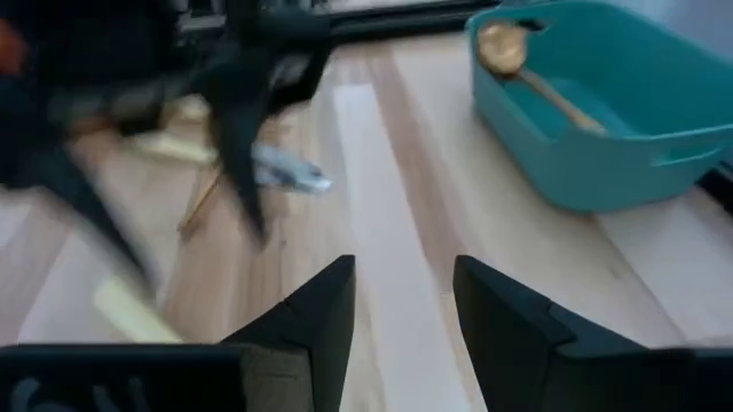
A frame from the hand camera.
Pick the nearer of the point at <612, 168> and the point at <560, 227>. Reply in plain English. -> It looks like the point at <612, 168> is nearer.
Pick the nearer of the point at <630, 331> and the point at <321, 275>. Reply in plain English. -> It looks like the point at <321, 275> is nearer.
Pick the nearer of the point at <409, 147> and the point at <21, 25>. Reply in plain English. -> It looks like the point at <21, 25> is nearer.
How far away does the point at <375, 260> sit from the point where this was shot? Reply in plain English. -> Roughly 25.6 centimeters from the viewpoint.
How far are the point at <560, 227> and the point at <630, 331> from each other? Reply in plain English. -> Around 8.1 centimeters.
